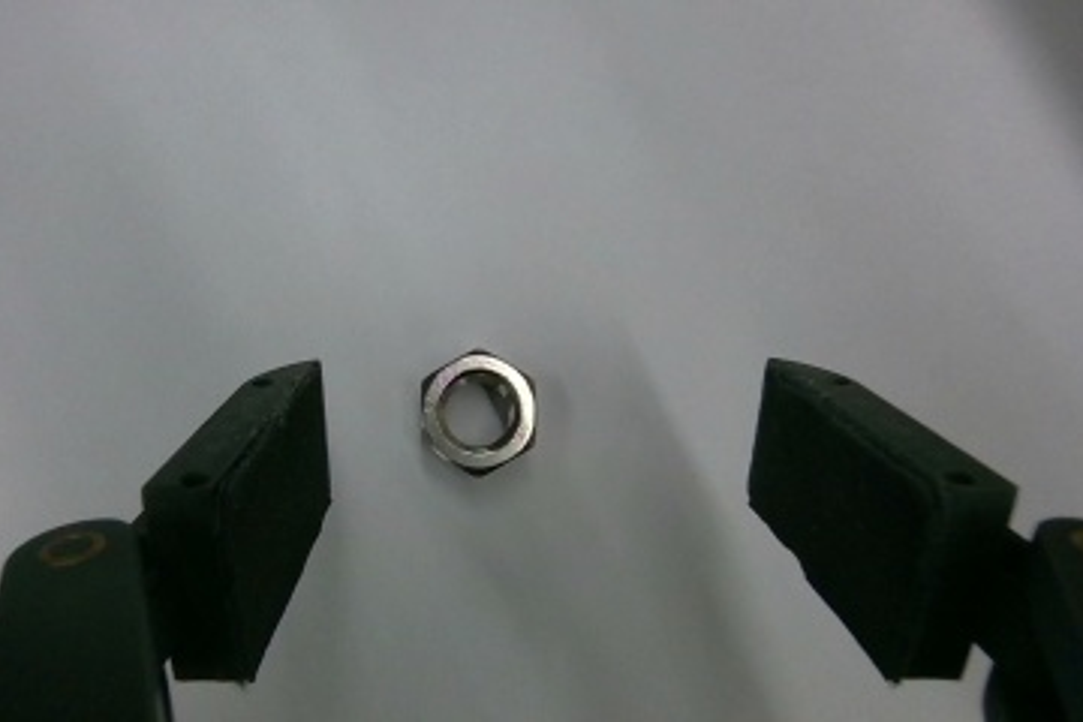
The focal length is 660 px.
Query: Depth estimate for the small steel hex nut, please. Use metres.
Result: 0.122 m
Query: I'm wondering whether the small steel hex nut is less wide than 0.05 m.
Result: Yes
